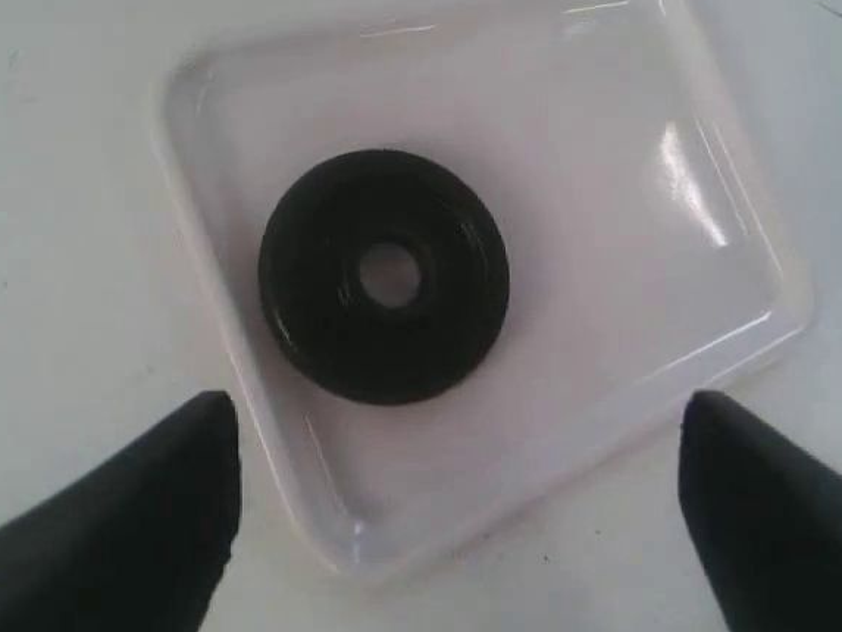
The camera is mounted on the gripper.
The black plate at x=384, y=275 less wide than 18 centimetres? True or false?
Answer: true
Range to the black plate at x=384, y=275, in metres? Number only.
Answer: 0.287
